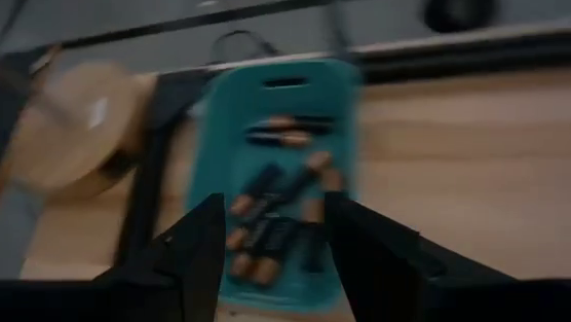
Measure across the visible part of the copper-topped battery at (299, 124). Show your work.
True size: about 6.0 cm
Opposite edges: (256, 123), (332, 125)
Size in pixels = sqrt((332 - 256)^2 + (125 - 123)^2) = 76 px
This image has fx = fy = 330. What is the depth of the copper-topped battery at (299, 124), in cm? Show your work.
Distance = focal length * true size / size in pixels = 330 * 6.0 / 76 = 26.1 cm
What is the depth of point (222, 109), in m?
0.247
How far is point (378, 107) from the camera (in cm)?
26.1
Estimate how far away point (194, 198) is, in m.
0.215
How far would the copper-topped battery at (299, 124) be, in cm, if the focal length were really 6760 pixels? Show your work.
Distance = focal length * true size / size in pixels = 6760 * 6.0 / 76 = 533.7 cm
